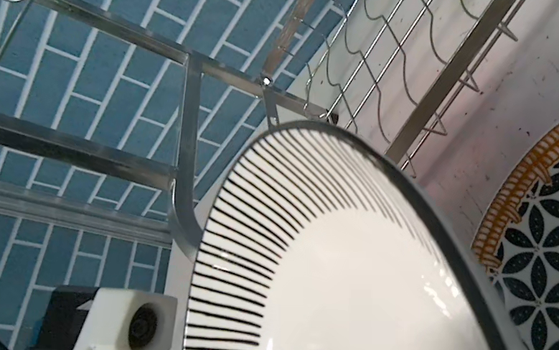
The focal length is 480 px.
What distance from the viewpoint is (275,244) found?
187mm

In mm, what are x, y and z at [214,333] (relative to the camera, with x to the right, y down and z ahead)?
(-22, 58, 211)

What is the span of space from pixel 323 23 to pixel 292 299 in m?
0.53

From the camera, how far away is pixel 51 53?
735 millimetres

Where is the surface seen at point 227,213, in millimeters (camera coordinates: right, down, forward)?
(-16, 13, 192)

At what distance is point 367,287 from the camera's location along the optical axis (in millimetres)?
146

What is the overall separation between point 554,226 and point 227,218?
0.502ft

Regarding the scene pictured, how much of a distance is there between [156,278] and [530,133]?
799mm

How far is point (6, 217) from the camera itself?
0.93 meters

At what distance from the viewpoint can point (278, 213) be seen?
18.3 cm

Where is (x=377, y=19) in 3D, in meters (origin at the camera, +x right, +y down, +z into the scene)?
(0.106, -0.158, 0.524)

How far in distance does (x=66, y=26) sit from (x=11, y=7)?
50 mm

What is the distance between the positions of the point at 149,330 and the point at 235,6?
0.48 metres

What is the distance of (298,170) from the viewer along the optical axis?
169mm

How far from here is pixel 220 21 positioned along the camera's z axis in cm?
68.5

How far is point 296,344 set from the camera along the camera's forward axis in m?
0.18

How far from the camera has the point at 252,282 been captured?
199mm
